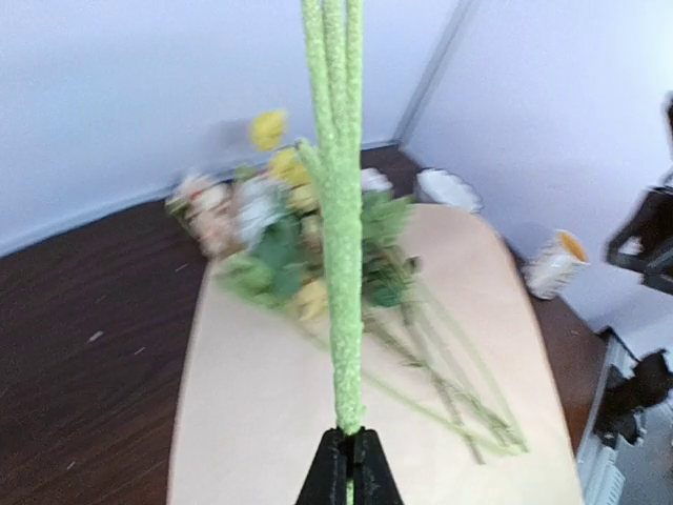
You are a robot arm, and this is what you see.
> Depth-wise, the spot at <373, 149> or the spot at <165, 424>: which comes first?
the spot at <165, 424>
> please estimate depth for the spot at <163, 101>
0.397 m
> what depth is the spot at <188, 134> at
0.466 m
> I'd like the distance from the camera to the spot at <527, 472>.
0.374 m
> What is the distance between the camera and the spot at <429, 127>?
0.832 m
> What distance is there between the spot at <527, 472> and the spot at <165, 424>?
0.443 m
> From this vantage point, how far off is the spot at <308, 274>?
0.424 m
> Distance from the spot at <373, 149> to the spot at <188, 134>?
0.445 m
